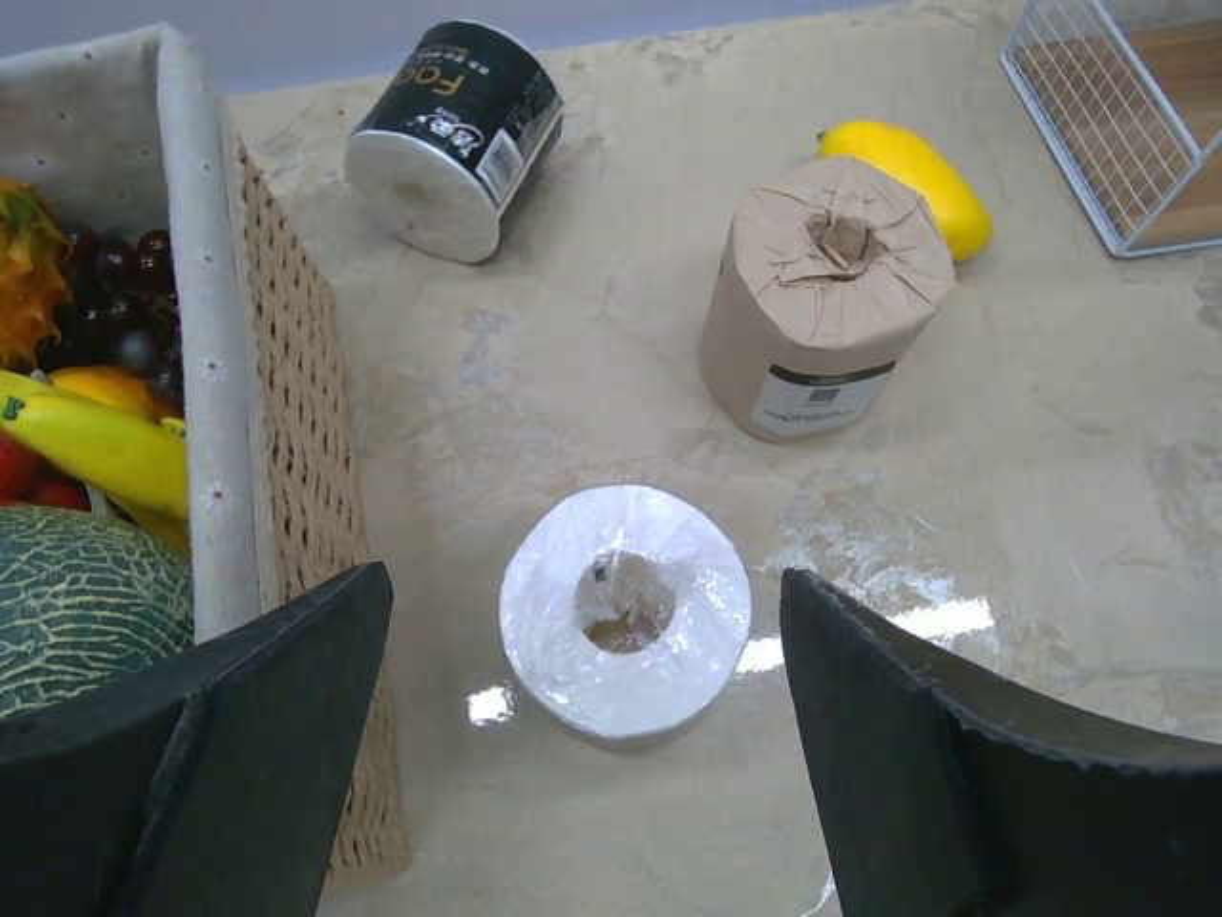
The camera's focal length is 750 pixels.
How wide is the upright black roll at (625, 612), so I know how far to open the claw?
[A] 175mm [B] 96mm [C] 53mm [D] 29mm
[B] 96mm
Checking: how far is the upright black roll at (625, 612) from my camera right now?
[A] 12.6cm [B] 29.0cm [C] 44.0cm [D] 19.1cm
[B] 29.0cm
